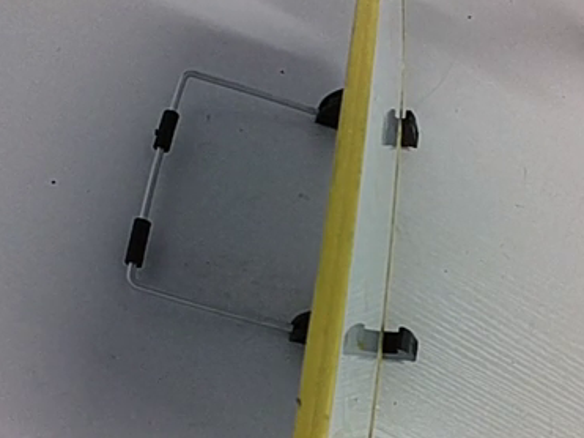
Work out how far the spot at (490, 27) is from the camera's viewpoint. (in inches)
18.7 in
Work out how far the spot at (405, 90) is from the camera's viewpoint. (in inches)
16.1 in
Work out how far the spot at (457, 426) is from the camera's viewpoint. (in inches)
11.7 in
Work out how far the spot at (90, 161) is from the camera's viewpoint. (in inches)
12.9 in
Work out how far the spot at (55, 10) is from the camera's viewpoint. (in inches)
15.0 in
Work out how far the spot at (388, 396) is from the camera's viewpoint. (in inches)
11.8 in
